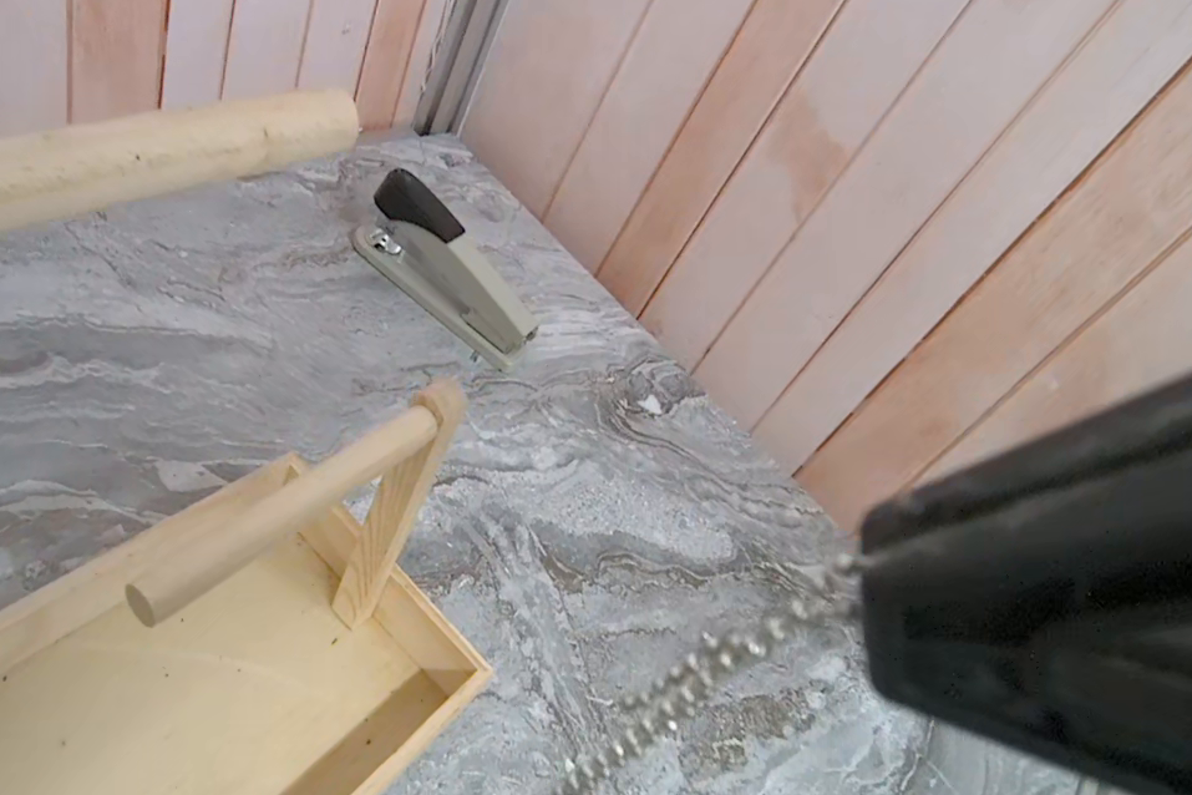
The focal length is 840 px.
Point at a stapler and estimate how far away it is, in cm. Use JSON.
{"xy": [426, 256], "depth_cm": 58.5}
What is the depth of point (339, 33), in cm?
64.3
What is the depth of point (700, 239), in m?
0.681
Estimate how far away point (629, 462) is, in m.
0.589
